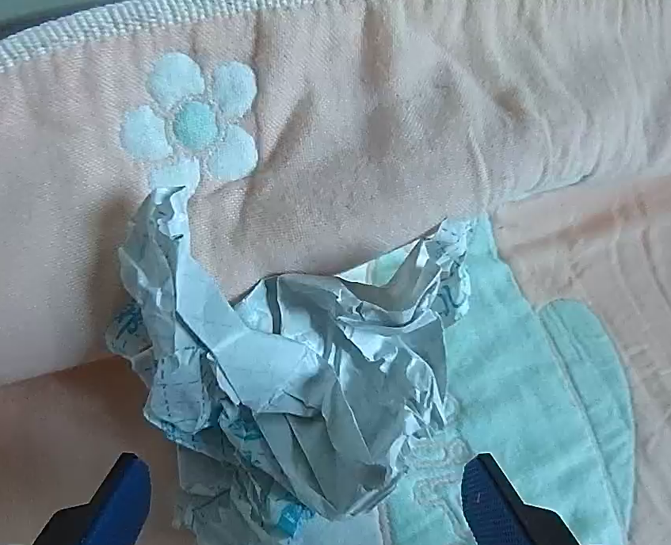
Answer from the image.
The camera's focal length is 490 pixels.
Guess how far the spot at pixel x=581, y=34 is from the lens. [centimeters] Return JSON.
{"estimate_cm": 16.0}
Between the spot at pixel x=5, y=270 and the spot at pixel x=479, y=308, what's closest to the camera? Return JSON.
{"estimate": "spot at pixel x=5, y=270"}
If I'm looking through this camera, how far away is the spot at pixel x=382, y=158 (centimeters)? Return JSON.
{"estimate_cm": 14.5}
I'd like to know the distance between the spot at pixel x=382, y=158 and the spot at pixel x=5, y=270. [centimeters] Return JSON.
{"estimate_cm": 11.3}
